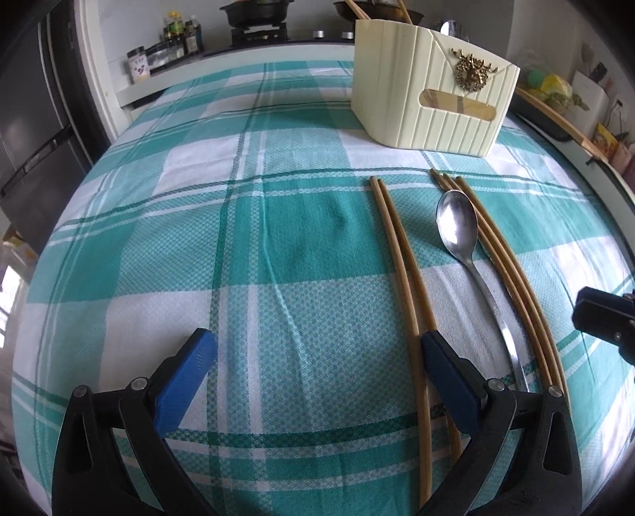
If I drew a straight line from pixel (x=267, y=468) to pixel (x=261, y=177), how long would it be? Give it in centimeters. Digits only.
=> 18.9
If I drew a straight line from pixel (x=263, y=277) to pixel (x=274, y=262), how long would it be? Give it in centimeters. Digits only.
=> 1.1
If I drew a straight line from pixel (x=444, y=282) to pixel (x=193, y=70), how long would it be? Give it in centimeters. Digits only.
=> 67.9
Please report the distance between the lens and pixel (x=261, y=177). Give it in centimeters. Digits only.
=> 18.1
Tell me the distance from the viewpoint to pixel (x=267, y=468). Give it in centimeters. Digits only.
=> 7.6
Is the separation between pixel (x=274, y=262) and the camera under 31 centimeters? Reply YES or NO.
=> YES
